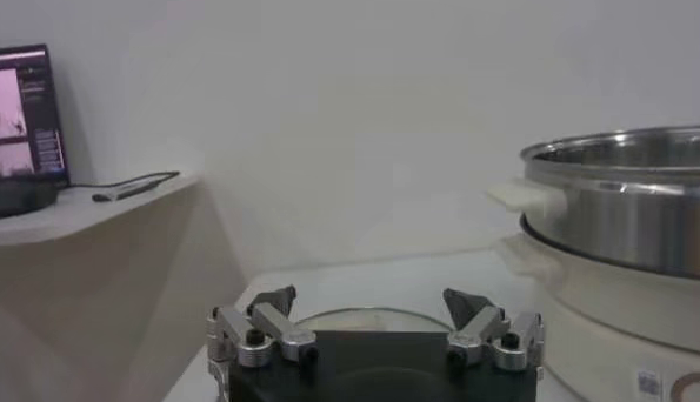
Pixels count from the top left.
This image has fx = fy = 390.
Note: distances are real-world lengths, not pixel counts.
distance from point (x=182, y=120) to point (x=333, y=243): 36.0cm
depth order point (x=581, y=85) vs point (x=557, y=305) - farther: Point (x=581, y=85)
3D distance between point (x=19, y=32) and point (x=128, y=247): 43.1cm
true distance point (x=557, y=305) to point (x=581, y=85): 47.4cm
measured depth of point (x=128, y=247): 77.3cm
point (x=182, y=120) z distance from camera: 71.5cm
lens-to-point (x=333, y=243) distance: 74.5cm
